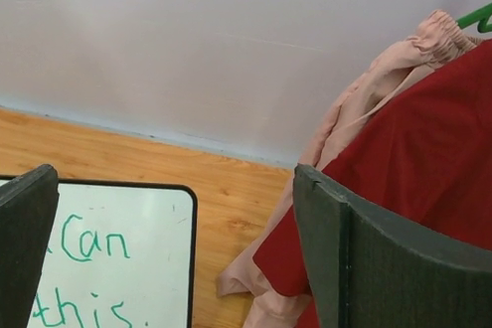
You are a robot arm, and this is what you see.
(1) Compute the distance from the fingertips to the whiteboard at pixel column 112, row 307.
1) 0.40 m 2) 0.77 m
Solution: 1)
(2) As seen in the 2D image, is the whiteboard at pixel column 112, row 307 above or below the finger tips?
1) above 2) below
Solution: 2)
